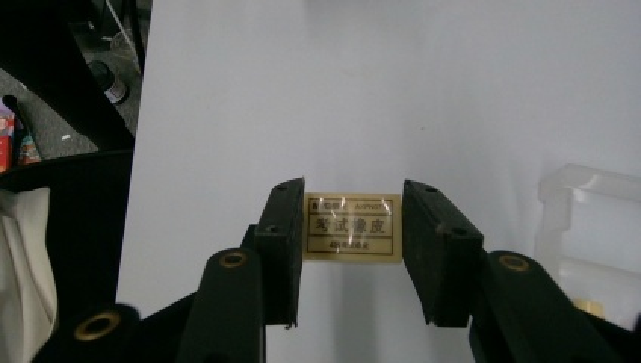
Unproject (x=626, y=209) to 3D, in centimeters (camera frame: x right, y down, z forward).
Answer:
(14.7, 1.4, 15.7)

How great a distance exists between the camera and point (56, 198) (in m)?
0.30

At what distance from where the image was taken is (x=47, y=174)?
38.7cm

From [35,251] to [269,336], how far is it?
223 mm

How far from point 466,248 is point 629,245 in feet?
0.46

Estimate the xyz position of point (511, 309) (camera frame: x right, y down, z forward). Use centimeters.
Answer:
(3.2, 2.1, 5.4)

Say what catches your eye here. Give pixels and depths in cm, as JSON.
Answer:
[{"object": "small eraser", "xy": [351, 227], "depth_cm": 8.8}]

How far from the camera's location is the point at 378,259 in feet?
0.28

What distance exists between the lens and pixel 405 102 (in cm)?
18.3

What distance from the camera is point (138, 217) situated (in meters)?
0.17

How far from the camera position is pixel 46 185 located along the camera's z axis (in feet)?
1.23

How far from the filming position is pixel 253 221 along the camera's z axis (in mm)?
166

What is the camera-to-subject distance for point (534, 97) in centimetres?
17.9

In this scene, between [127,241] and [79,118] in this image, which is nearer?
[127,241]

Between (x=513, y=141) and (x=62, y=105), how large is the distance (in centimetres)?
44.5

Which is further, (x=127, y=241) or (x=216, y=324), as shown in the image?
(x=127, y=241)

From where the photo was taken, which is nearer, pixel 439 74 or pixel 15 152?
pixel 439 74

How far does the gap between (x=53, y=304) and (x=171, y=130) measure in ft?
0.57
